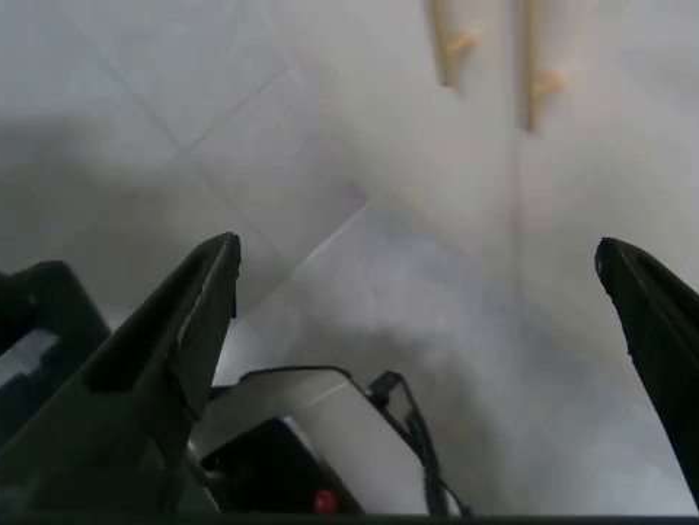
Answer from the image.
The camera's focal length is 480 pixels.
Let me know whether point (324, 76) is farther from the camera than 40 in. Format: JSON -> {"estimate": false}
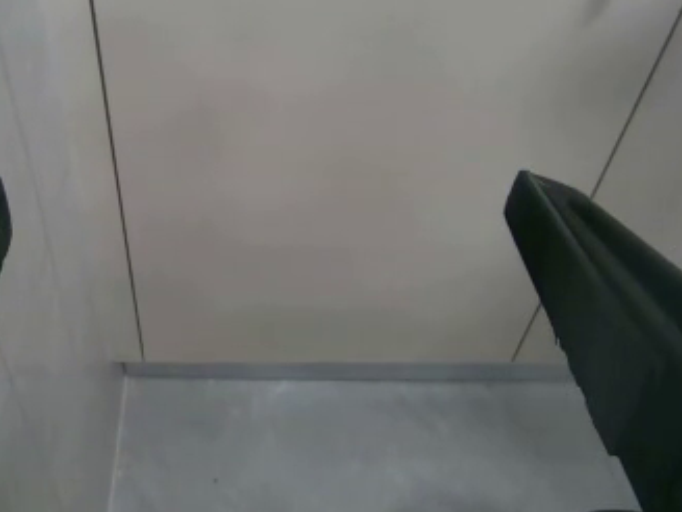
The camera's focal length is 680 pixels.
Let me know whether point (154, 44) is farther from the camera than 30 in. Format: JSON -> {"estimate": false}
